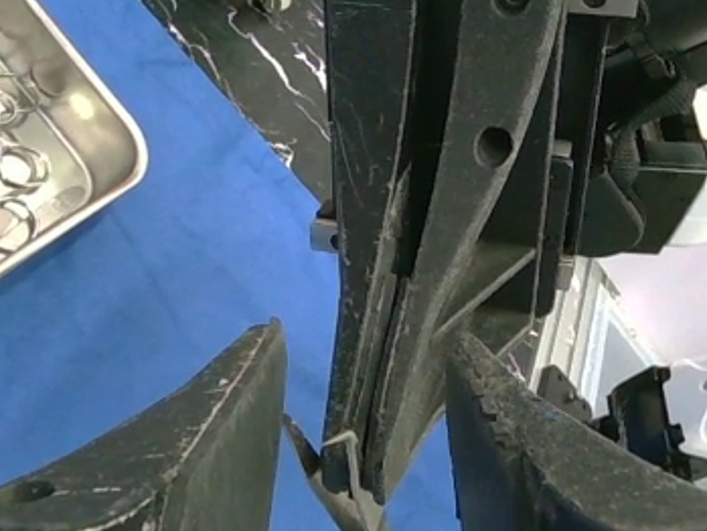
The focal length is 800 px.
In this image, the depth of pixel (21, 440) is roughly 36.2 centimeters.
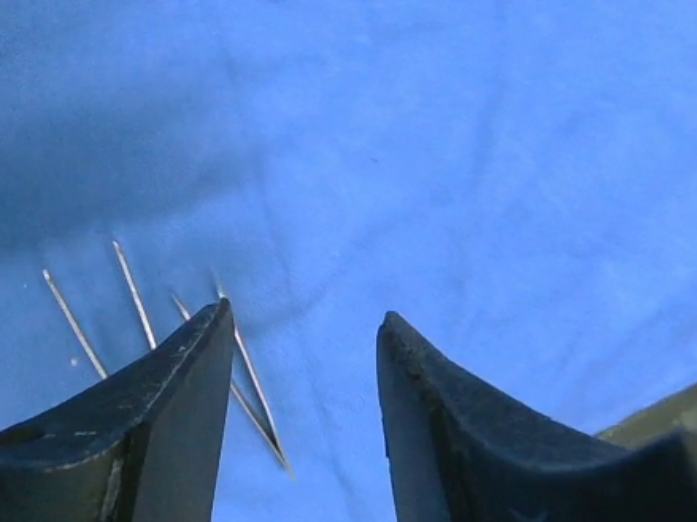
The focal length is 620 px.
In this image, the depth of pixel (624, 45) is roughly 22.1 centimeters.
